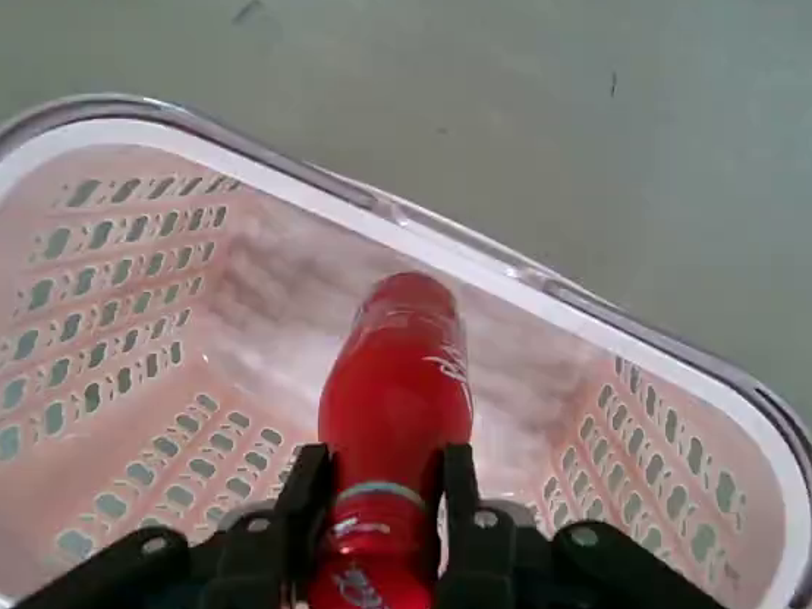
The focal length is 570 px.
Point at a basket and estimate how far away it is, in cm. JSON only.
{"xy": [84, 281], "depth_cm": 23.1}
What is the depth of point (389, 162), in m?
0.326
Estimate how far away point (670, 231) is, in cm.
31.9
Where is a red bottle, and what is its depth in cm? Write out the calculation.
Location: (392, 398)
Opposite edges: (320, 441), (443, 449)
Apparent size = sqrt((443 - 320)**2 + (449 - 441)**2) = 123 px
True size ~ 3.3 cm
Distance = focal length * true size / apparent size = 570 * 3.3 / 123 = 15.3 cm
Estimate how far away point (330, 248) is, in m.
0.340
